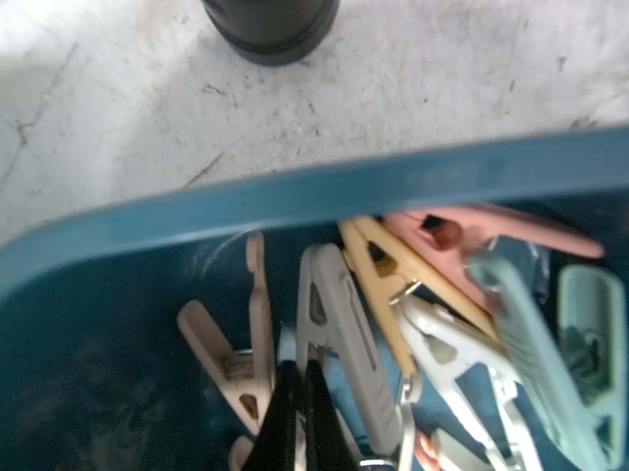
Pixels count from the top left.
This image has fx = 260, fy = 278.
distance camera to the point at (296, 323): 10.5 cm
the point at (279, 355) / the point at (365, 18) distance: 11.6 cm
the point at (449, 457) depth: 10.7 cm
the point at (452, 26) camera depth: 7.9 cm
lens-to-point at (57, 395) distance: 6.0 cm
